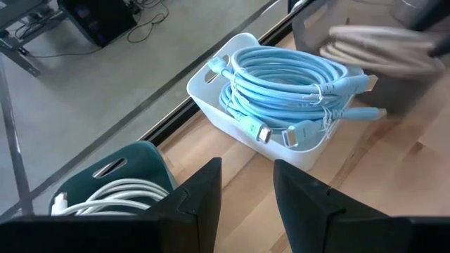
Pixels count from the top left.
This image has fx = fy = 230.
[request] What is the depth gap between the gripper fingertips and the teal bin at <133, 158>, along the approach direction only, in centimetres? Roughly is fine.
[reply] About 17 centimetres along the axis.
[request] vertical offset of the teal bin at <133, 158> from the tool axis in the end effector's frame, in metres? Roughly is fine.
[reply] Go 0.09 metres down.
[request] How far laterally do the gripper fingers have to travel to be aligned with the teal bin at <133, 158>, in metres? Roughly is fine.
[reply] It's 0.13 metres left.
